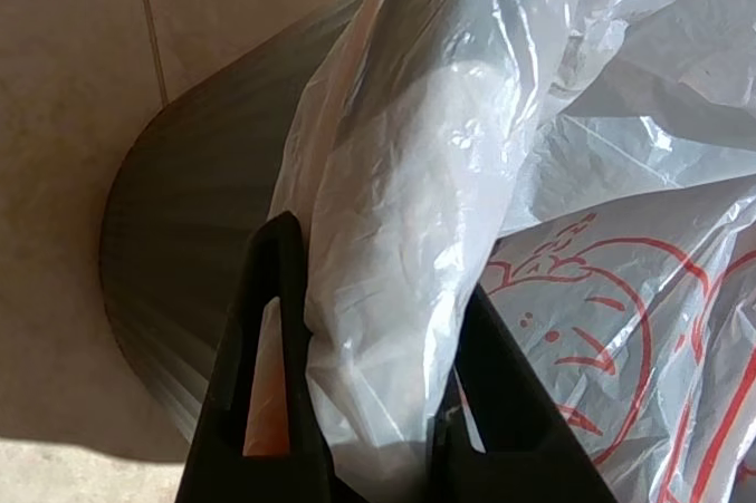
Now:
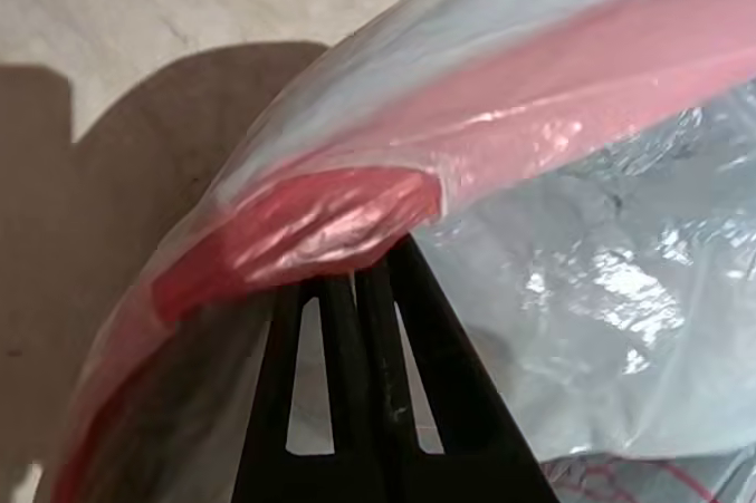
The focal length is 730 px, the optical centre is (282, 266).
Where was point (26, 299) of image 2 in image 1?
out of view
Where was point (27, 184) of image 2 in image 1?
out of view
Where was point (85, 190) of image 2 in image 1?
out of view
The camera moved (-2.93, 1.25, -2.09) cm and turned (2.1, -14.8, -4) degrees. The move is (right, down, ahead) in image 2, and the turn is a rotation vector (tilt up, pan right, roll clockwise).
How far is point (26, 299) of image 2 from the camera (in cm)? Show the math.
In image 1: out of view, so can't triangulate
Depth by eye ≈ 36.8 cm
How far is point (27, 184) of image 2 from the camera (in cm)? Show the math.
In image 1: out of view, so can't triangulate
Depth by eye ≈ 36.1 cm
